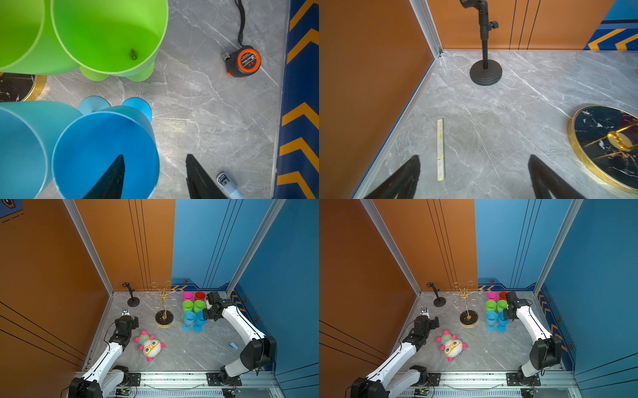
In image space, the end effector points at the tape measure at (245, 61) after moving up.
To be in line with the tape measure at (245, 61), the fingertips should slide 18.1 centimeters right.
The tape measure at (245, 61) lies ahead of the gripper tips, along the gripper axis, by 16.5 centimeters.
